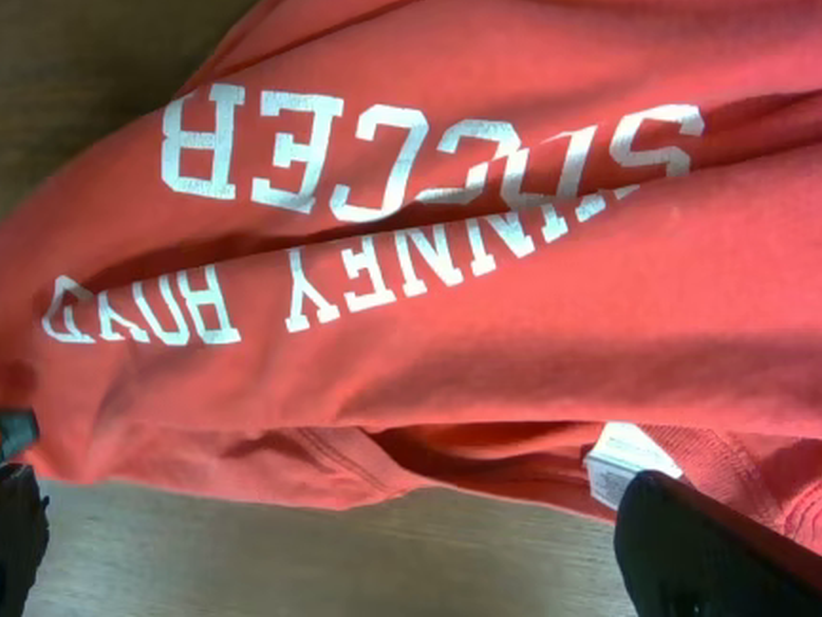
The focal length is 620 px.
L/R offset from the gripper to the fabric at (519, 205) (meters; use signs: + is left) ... -0.08
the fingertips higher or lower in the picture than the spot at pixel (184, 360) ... lower
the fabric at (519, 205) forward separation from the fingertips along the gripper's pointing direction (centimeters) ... 17
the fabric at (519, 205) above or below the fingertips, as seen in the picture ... above
